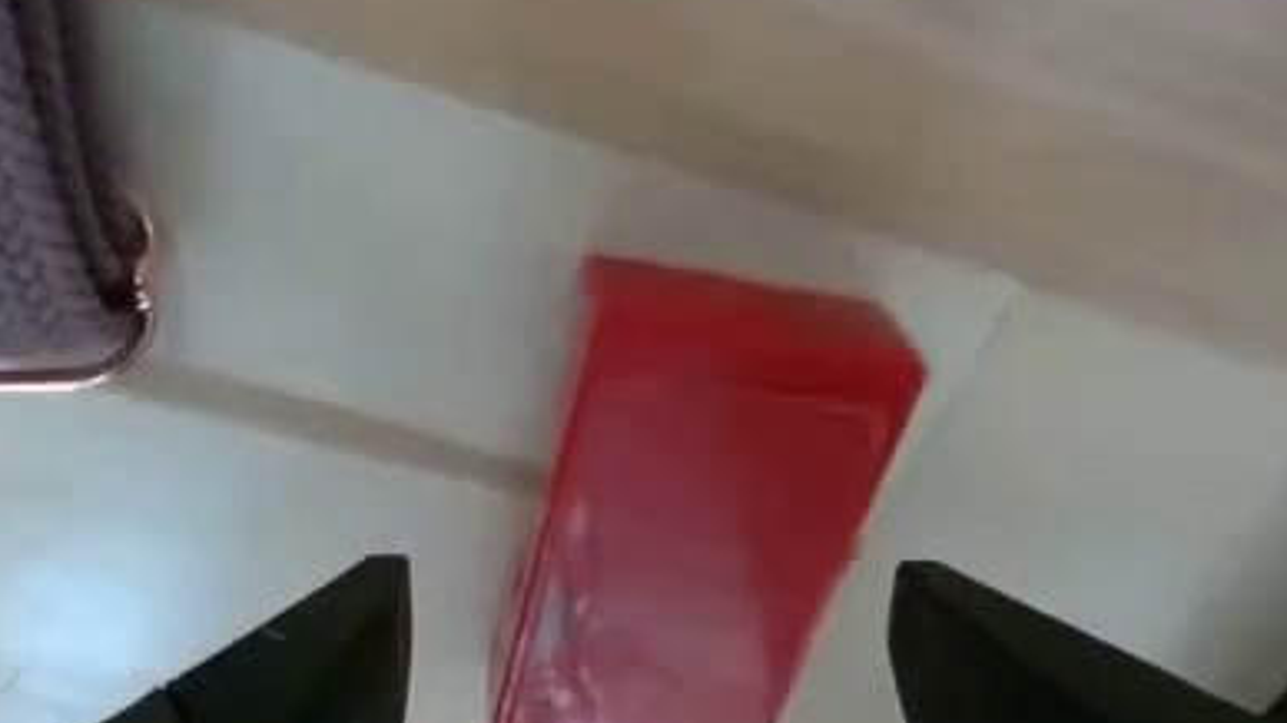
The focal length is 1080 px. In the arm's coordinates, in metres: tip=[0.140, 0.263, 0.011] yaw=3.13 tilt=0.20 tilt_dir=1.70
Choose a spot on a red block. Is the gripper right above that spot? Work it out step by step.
Red block: pixel (744, 383)
Going straight down, the gripper lands at: (651, 552)
Offset right in the picture ≈ 0.009 m
Offset up in the picture ≈ 0.020 m
Picture right, in the arm's axes = (cos(yaw), sin(yaw)) = (cos(3.13), sin(3.13)) = (-1.000, 0.012)
Picture up, in the arm's axes = (-sin(yaw), cos(yaw)) = (-0.012, -1.000)
Move = offset right × picture right + offset up × picture up = 0.009 × (-1.000, 0.012) + 0.020 × (-0.012, -1.000) = (-0.009, -0.020) m
New position = tip + move = (0.140, 0.263) + (-0.009, -0.020) = (0.131, 0.243) m
Distance to move = √((-0.009)² + (-0.020)²) = 0.022 m
Lined up (within 0.02 m)? 0.022 ≥ 0.02, so no
